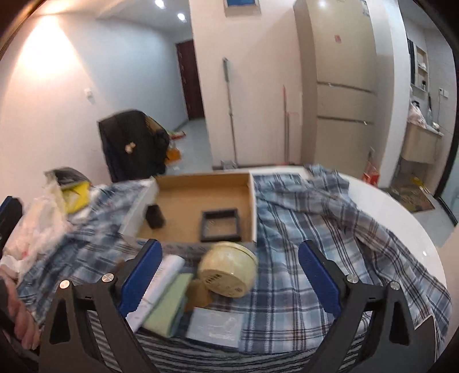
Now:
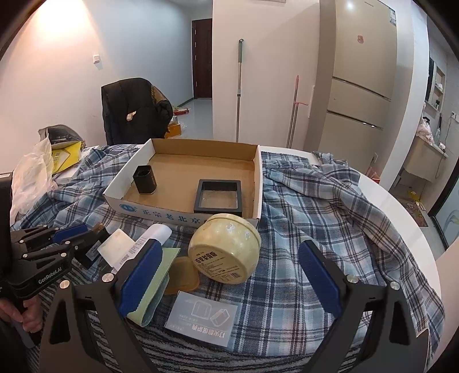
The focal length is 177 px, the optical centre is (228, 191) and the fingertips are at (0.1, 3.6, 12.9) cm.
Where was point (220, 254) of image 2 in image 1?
[224, 275]
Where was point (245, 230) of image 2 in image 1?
[242, 253]
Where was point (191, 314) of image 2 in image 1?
[207, 325]
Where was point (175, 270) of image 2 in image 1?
[190, 292]
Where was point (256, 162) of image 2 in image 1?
[250, 189]
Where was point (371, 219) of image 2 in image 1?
[360, 224]
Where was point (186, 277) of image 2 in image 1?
[199, 296]
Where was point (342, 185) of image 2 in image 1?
[331, 196]
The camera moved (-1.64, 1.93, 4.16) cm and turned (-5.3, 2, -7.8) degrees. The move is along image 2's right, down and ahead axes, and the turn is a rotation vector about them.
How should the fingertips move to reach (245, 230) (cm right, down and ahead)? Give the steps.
Same point in image 1: (242, 253)
Lens distortion: small
Without the rotation = (242, 253) rotated by (5.3, -2, 7.8) degrees = (228, 236)
Shift in x = 228 - 245 = -17 px
Pixels from centre = 228 - 228 = 0 px
Depth = (focal length · move right - pixels from centre · move ahead) / shift = (177 · (-1.64) - 0 · 4.16) / (-17) = (-290.28 - 0) / (-17) = -290.28 / (-17) = 17.1 cm
Right of the camera = (x - centre x) · depth / focal length = (245 - 228) · 17.1 / 177 = 1.6 cm
Down from the camera = (y - centre y) · depth / focal length = (230 - 191) · 17.1 / 177 = 3.8 cm
From the fingertips = (right, down, depth) - fingertips = (1.6, 3.8, 17.1) - (0.1, 3.6, 12.9) = (1.5, 0.2, 4.2) cm
Would the fingertips close on that exact spot? no
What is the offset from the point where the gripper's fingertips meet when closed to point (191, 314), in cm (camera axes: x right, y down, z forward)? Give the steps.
Same point in image 1: (207, 325)
Lens distortion: too large to triangulate
Depth ≈ 13.9 cm
Right of the camera ≈ -3.6 cm
Down from the camera ≈ 12.0 cm
From the fingertips = (right, down, depth) - fingertips = (-3.6, 12.0, 13.9) - (0.1, 3.6, 12.9) = (-3.7, 8.4, 1.0) cm
Would the fingertips close on that exact spot? no
